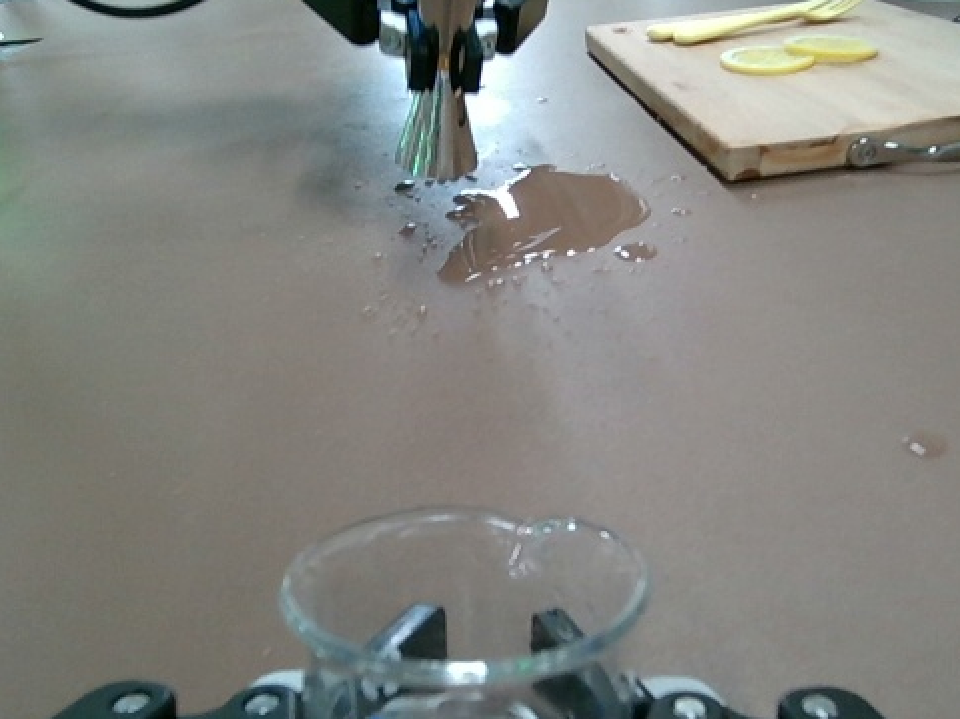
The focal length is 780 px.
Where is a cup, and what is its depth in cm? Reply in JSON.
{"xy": [464, 630], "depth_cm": 16.0}
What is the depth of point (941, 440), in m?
0.207
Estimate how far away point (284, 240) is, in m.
0.364
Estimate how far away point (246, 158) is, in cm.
47.5
